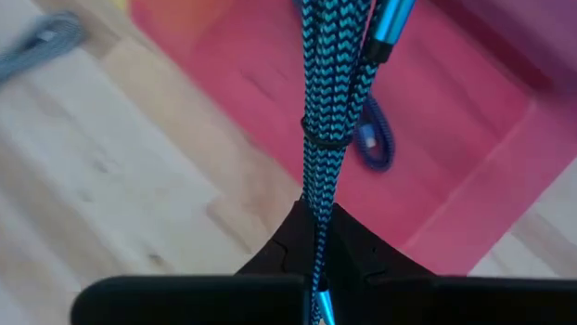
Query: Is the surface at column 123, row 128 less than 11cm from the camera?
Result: No.
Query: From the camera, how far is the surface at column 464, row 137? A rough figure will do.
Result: Around 23cm.
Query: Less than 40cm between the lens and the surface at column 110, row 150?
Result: Yes.
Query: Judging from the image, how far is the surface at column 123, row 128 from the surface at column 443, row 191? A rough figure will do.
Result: Around 25cm.
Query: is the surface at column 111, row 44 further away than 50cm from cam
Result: No.
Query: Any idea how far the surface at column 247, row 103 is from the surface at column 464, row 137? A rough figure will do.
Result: Around 17cm.
